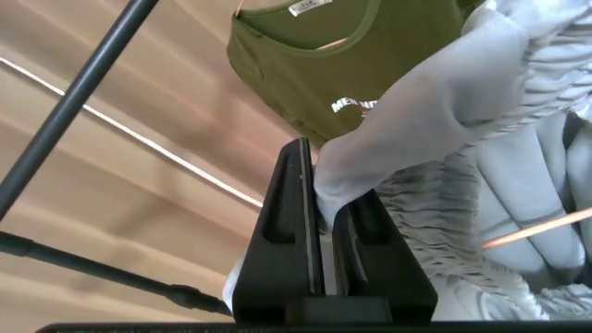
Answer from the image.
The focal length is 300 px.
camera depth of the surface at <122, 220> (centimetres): 68.9
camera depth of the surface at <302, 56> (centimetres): 43.2
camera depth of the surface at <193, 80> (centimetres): 64.9
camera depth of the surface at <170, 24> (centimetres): 59.8
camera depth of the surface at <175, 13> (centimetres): 61.1
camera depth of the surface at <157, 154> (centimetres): 65.5
